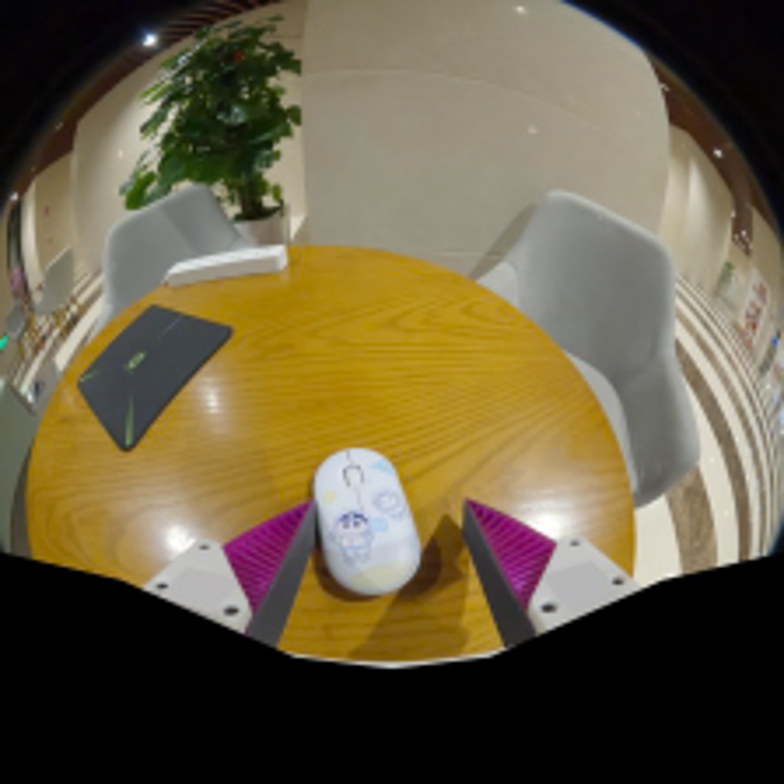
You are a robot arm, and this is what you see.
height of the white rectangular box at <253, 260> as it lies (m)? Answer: 0.029 m.
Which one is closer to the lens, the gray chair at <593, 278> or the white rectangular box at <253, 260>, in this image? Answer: The white rectangular box.
